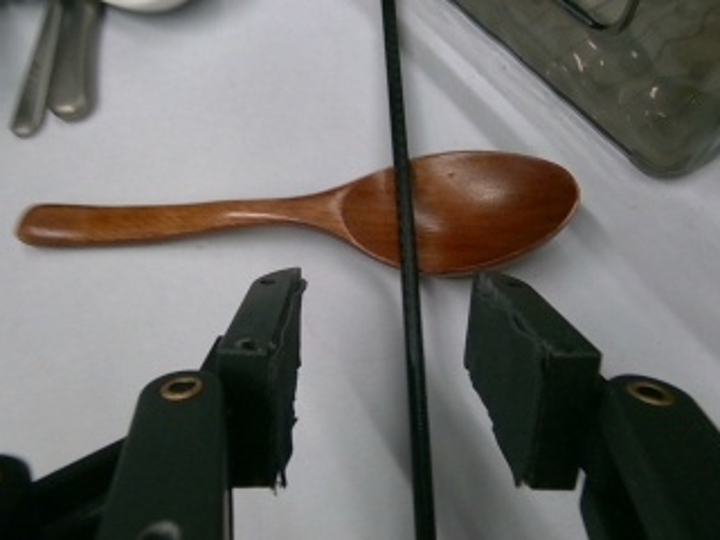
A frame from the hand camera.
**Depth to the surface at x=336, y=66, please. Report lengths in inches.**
7.5 in

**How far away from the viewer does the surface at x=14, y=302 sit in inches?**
6.4 in

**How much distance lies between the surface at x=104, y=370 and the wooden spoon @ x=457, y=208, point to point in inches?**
4.6 in

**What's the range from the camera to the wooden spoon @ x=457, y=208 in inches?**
5.5 in

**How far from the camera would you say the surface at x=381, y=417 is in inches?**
5.2 in

